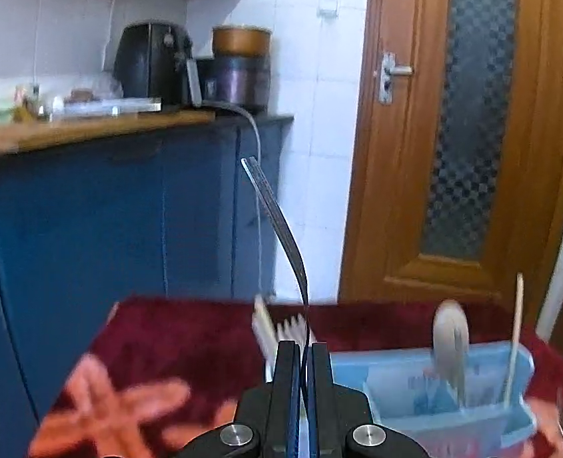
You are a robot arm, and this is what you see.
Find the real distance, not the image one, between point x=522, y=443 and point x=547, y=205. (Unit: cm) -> 137
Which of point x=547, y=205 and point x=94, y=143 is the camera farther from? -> point x=547, y=205
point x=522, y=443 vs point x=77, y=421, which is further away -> point x=77, y=421
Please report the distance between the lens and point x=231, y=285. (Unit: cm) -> 140
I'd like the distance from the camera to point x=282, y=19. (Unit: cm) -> 148
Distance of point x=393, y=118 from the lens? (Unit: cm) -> 136
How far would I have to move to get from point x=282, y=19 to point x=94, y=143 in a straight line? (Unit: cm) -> 108
